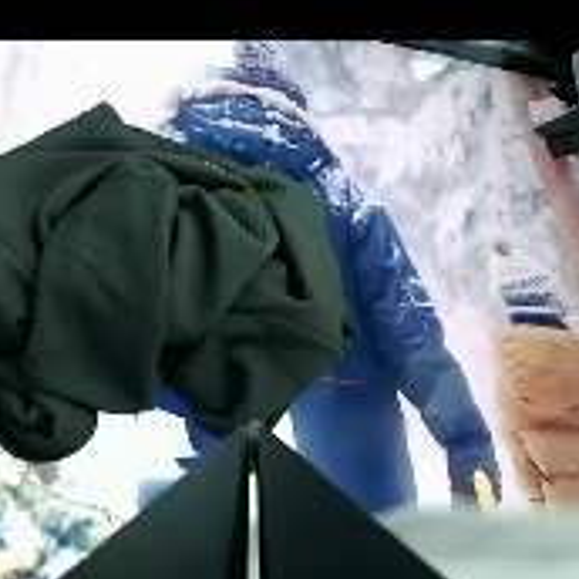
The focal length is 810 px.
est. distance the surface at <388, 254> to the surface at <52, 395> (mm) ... 387
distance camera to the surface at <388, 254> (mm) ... 827
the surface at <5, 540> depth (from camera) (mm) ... 540
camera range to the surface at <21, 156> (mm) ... 653
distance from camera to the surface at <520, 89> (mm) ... 1118
